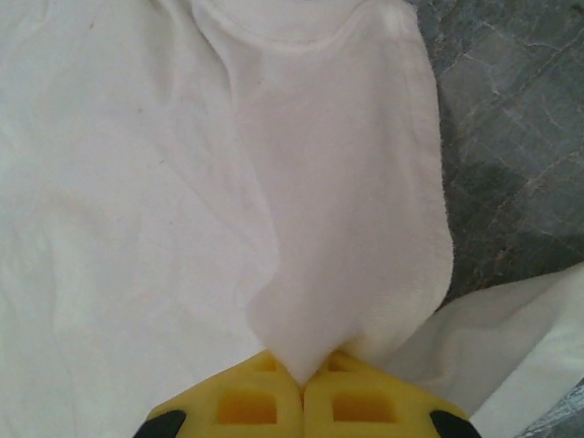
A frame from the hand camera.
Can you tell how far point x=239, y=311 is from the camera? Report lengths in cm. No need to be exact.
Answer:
About 24 cm
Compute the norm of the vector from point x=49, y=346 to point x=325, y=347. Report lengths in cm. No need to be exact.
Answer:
About 32 cm
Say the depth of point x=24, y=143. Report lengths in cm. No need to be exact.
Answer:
About 32 cm
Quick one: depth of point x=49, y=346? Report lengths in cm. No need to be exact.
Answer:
About 32 cm
